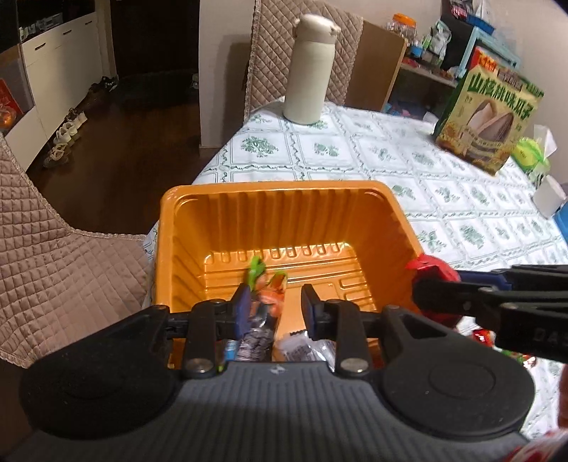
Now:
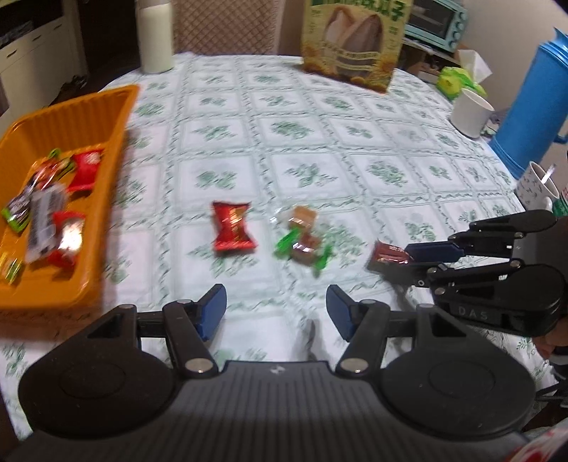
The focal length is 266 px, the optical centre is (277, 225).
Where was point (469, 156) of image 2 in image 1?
[550, 240]
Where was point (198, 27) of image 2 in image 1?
[277, 49]
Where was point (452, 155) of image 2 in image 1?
[543, 244]
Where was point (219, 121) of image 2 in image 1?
[426, 224]
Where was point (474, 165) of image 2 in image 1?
[553, 249]
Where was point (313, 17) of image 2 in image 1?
[465, 102]
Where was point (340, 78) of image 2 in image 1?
[466, 159]
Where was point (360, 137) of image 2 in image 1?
[505, 239]
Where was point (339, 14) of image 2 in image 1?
[486, 106]
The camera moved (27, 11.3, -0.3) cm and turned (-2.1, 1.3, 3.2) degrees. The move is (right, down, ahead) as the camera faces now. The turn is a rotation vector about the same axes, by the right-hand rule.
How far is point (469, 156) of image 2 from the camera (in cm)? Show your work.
Match in image 1: (550, 240)
Lens distortion: too large to triangulate
Depth ≈ 37.7 cm
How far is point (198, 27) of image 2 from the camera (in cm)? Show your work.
Match in image 1: (277, 49)
Lens distortion: too large to triangulate
Depth ≈ 83.0 cm
